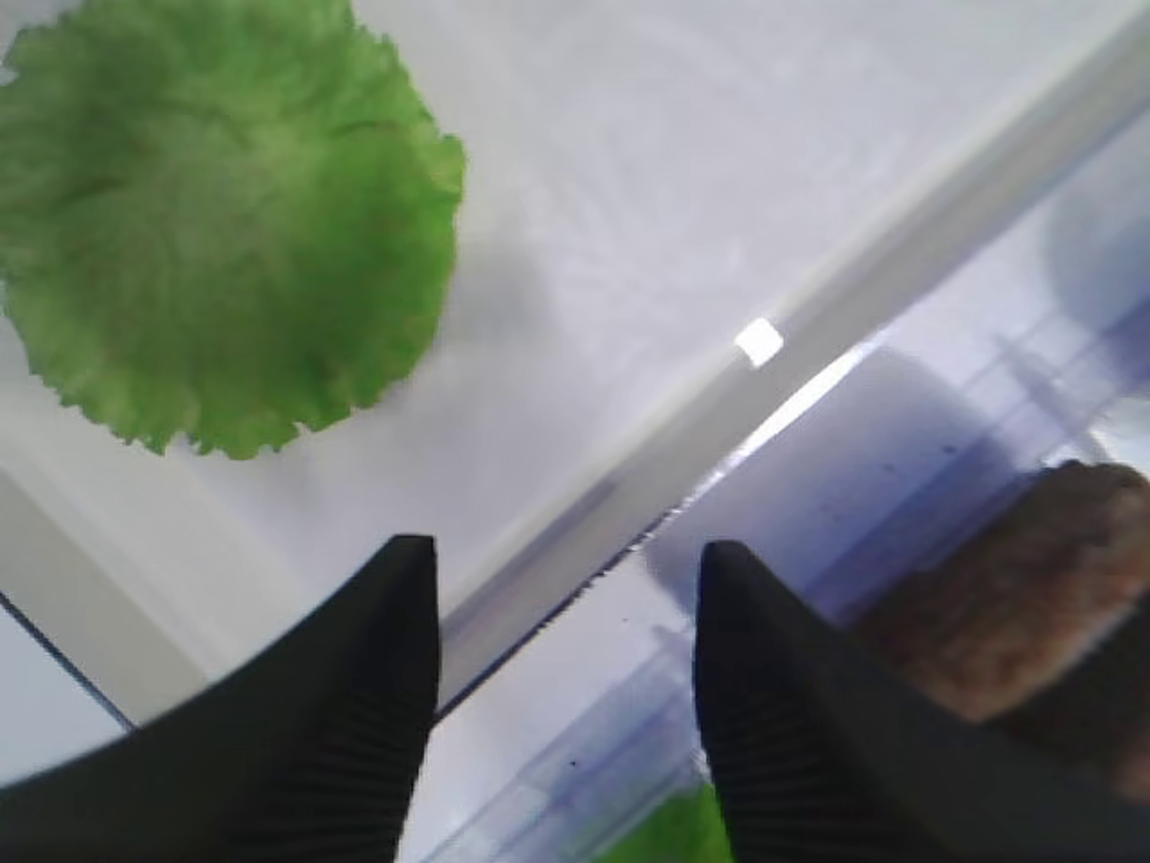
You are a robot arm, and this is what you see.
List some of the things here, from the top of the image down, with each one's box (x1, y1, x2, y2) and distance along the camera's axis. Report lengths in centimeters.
green lettuce leaf: [0, 0, 465, 458], 21.1 cm
clear plastic container: [410, 117, 1150, 863], 23.5 cm
brown bread: [852, 462, 1150, 723], 19.5 cm

